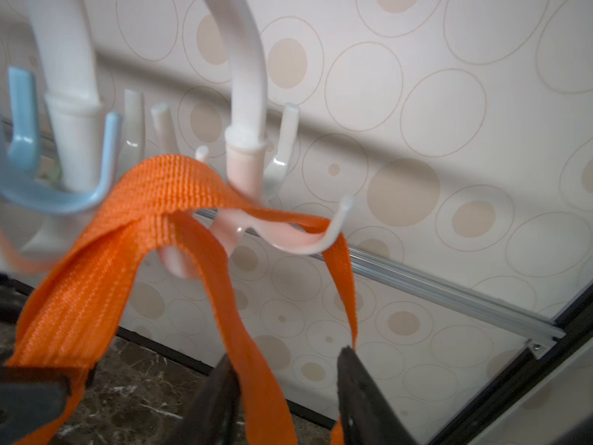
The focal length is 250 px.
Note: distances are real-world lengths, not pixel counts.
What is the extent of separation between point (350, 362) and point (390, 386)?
23.55 inches

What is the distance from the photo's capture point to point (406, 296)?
46.9 cm

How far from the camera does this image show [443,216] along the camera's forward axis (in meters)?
0.397

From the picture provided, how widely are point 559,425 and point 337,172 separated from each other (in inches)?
19.90

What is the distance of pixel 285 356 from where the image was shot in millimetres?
599

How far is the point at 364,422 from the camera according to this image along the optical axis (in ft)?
0.226

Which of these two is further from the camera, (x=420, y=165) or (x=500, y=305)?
(x=500, y=305)

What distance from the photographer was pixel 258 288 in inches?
21.03

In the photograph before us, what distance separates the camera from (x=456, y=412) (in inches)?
21.89

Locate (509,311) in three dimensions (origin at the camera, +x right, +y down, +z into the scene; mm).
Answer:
(347, 136, 419)

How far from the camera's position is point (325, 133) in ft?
1.246

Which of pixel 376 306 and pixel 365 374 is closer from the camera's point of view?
pixel 365 374

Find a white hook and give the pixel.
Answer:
(304, 243)

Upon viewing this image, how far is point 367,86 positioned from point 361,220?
7.45 inches

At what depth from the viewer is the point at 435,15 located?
1.001 feet

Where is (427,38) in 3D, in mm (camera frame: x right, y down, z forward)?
(164, -215, 315)

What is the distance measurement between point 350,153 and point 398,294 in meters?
0.262

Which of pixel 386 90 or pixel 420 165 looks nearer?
pixel 386 90
